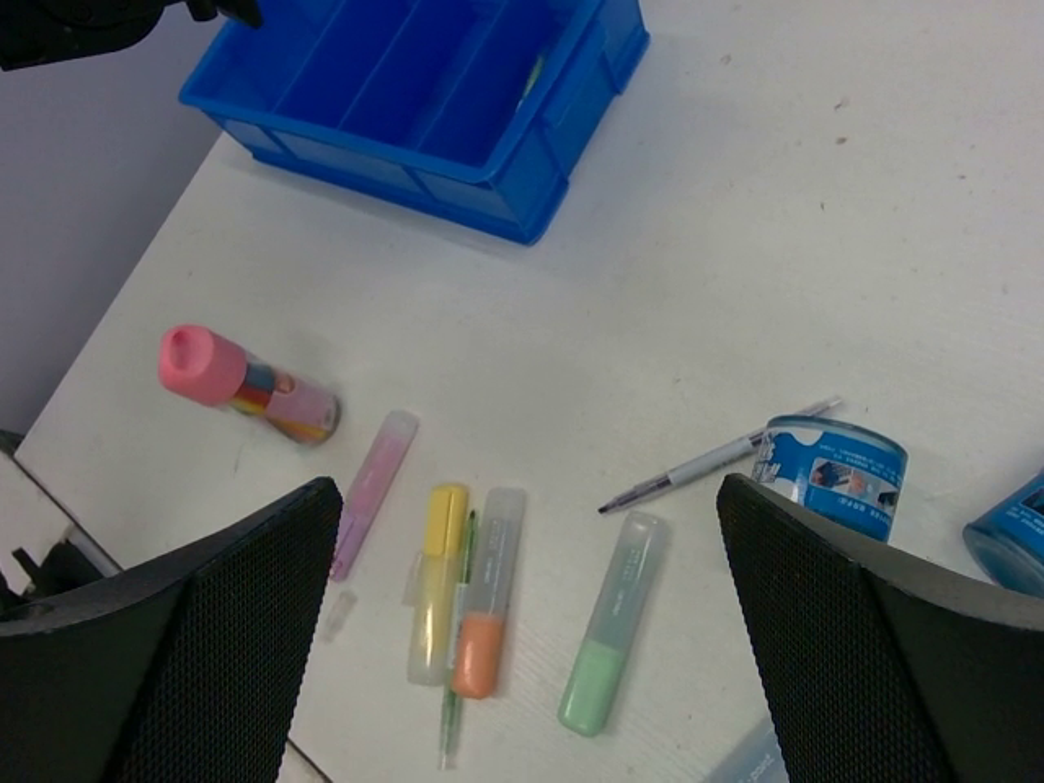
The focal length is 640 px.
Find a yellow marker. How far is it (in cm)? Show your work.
Position in the image: (447, 506)
Edge pixels: (424, 684), (450, 486)
Size in the image = √((450 - 424)² + (684 - 486)²) = 200 px
True size ≈ 11.7 cm
Depth = focal length · true size / size in the image = 640 · 11.7 / 200 = 37.4 cm
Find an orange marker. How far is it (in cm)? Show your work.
Position in the image: (480, 645)
Edge pixels: (472, 696), (505, 488)
Size in the image = √((505 - 472)² + (696 - 488)²) = 211 px
True size ≈ 11.7 cm
Depth = focal length · true size / size in the image = 640 · 11.7 / 211 = 35.5 cm
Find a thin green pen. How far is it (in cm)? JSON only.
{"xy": [451, 702], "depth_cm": 36.8}
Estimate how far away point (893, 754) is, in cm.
7.8
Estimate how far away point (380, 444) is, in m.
0.43
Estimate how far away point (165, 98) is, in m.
0.63
